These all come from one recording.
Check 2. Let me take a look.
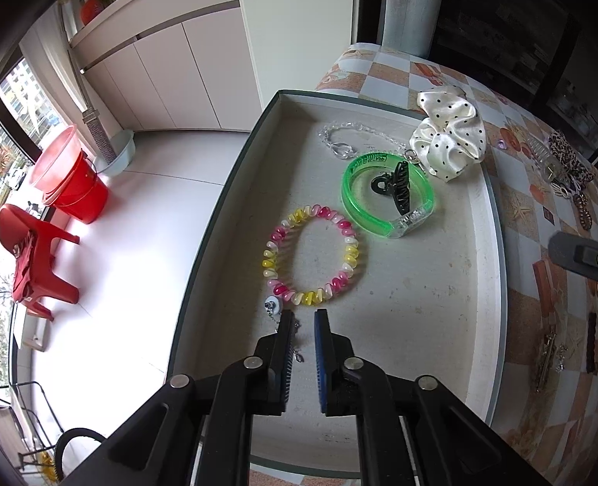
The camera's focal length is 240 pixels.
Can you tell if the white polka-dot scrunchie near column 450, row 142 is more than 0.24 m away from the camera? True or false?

false

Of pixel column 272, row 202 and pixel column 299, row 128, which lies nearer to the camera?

pixel column 272, row 202

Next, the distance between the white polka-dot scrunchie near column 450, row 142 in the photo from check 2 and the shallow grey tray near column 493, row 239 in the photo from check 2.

approximately 0.084 m

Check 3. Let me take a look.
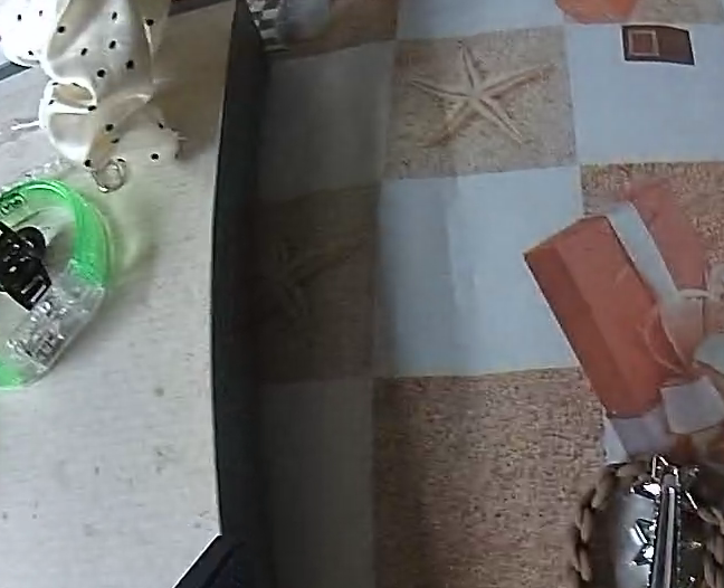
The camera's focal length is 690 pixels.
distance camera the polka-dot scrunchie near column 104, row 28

approximately 0.193 m

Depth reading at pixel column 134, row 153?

approximately 0.232 m

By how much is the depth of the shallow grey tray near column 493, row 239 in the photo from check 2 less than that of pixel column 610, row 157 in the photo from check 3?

0.062 m

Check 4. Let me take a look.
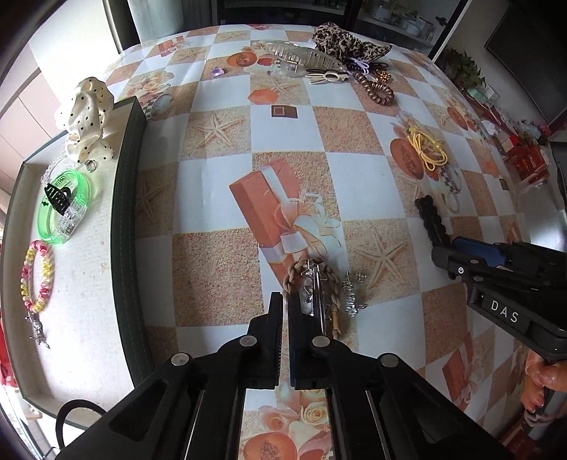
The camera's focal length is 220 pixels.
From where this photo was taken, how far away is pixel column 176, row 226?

approximately 0.149 m

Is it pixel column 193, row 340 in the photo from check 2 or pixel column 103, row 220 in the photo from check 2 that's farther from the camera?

pixel column 103, row 220 in the photo from check 2

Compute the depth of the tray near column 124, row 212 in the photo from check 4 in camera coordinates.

approximately 0.129 m

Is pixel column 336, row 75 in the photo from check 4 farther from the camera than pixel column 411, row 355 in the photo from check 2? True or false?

true

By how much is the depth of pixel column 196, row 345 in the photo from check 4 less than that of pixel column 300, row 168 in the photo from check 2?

0.073 m

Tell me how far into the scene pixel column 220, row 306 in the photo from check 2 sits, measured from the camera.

approximately 0.158 m

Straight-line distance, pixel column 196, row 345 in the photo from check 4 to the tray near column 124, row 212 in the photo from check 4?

approximately 0.110 m

